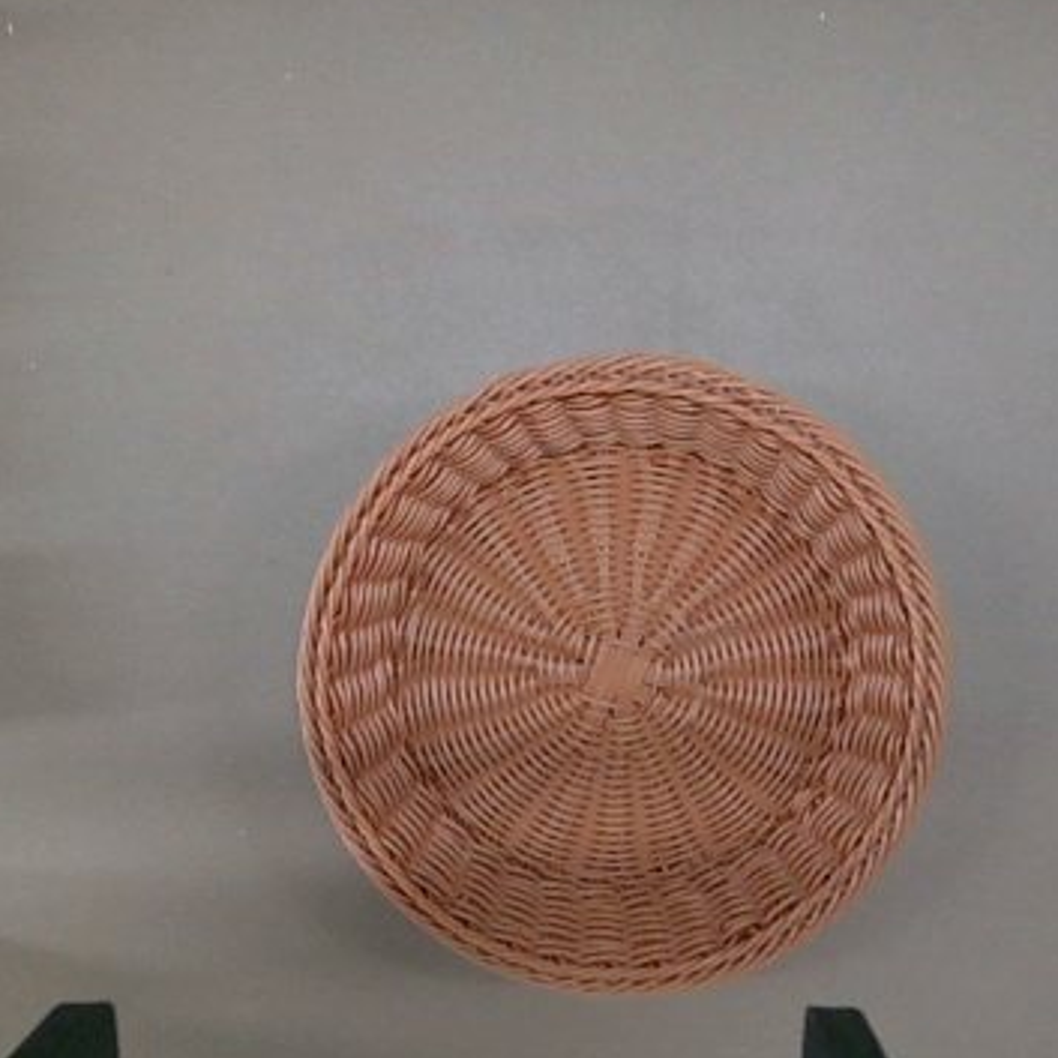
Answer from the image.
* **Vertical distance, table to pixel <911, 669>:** 54 mm.
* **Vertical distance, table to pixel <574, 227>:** 0 mm.
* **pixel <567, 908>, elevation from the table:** 27 mm.
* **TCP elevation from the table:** 421 mm.
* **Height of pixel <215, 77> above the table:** 0 mm.
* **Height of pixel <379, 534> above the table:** 46 mm.
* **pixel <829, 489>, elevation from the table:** 47 mm.
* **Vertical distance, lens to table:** 576 mm.
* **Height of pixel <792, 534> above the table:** 15 mm.
